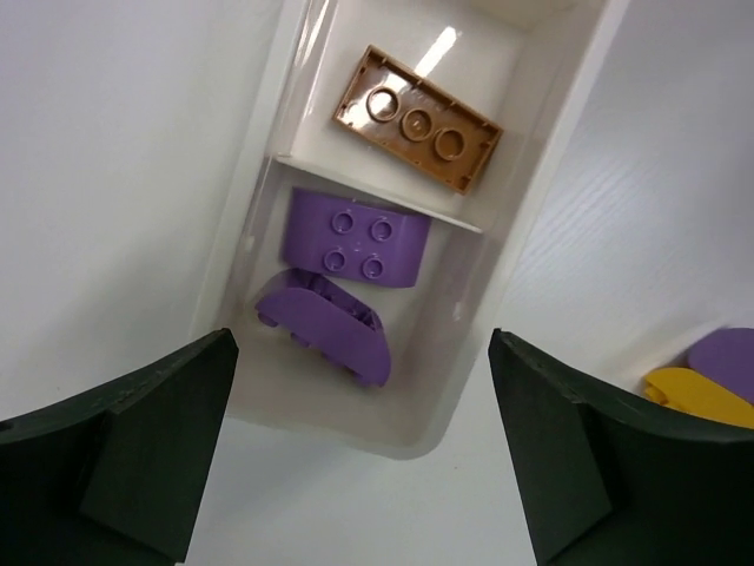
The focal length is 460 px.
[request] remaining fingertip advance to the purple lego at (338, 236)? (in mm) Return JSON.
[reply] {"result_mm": 52}
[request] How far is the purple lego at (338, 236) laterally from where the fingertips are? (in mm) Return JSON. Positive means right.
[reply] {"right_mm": -10}
